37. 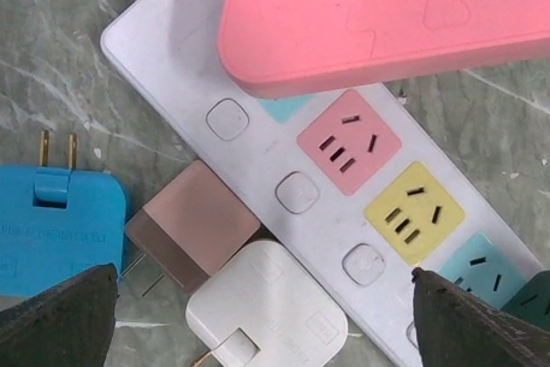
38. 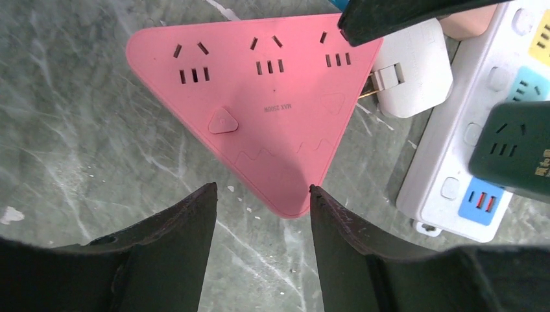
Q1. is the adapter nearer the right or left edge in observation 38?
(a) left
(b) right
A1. (b)

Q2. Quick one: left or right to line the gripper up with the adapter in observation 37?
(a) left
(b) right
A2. (a)

